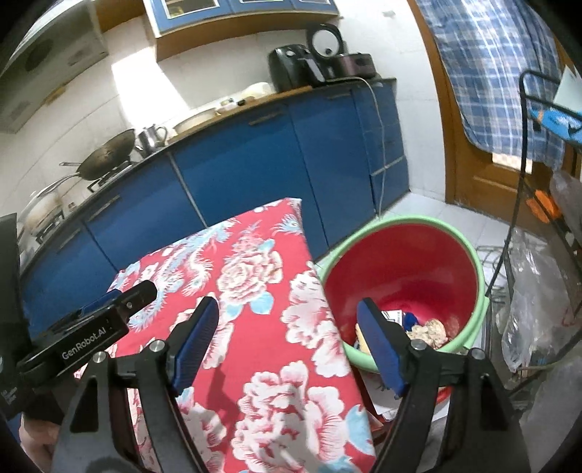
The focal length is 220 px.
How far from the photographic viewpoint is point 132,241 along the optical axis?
25.00 inches

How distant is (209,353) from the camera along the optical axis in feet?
0.78

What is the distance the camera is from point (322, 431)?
13.3 cm

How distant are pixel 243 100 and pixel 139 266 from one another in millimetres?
654

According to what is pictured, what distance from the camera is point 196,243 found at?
491mm

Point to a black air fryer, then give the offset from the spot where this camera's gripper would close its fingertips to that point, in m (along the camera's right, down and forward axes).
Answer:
(291, 69), offset (0.009, -0.880, 0.734)

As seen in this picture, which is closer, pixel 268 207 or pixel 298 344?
pixel 298 344

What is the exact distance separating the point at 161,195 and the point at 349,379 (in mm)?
731

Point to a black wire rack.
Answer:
[524,164]

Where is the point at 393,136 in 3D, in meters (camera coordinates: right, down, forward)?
(0.620, -0.622, 1.123)

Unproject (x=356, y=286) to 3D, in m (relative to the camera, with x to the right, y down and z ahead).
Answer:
(0.128, 0.085, 0.406)

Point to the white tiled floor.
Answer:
(437,215)

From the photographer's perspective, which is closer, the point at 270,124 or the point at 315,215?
the point at 270,124

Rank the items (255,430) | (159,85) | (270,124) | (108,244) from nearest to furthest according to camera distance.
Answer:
1. (255,430)
2. (108,244)
3. (270,124)
4. (159,85)

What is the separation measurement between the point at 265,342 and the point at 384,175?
1.21 meters

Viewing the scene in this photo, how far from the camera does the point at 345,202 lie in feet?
3.57

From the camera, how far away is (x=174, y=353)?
69mm

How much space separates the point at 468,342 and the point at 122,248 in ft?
2.98

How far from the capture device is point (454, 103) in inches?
29.47

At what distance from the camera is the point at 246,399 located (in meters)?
0.18
